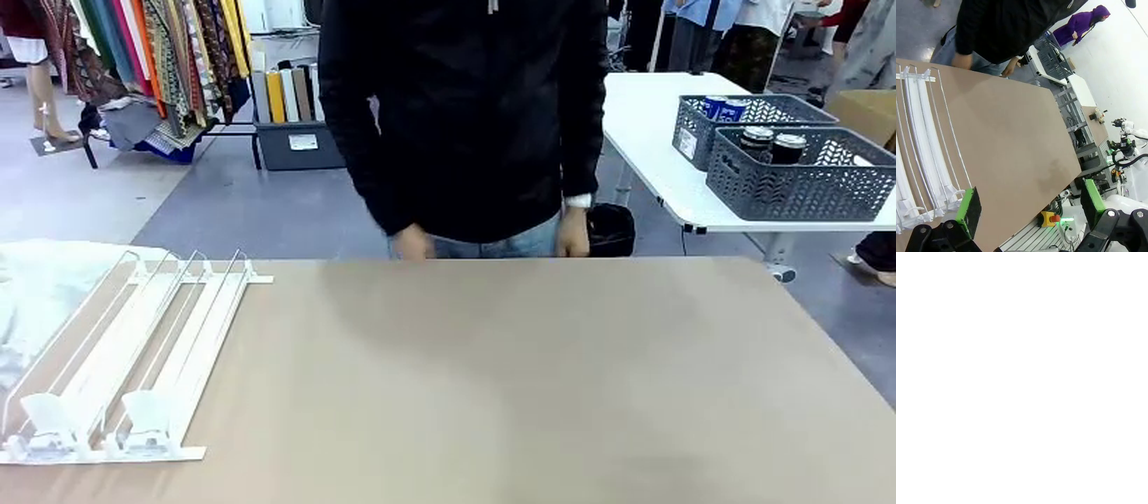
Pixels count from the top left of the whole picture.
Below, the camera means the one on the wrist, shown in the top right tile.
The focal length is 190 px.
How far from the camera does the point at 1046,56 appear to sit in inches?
56.57

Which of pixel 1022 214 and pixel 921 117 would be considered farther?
pixel 1022 214

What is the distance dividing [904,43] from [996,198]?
6.600ft

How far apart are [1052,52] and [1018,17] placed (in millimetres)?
796

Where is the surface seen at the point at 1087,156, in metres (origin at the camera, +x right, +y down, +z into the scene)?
(1.058, 0.491, 2.917)

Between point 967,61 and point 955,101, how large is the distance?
0.753ft

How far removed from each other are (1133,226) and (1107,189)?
114.33 inches

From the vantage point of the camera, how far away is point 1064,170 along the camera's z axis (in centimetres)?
98.4

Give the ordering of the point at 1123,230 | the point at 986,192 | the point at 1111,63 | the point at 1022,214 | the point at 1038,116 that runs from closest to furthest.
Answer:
the point at 1123,230
the point at 986,192
the point at 1022,214
the point at 1038,116
the point at 1111,63

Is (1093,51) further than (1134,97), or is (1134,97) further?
(1093,51)

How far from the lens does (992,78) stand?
789 millimetres

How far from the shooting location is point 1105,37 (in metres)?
4.437

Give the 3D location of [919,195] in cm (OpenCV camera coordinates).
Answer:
(-23.4, 15.4, 36.8)

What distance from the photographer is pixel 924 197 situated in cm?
37.5

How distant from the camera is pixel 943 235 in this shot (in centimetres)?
9.0

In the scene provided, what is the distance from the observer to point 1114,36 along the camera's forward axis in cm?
429.3

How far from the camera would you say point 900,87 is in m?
0.426
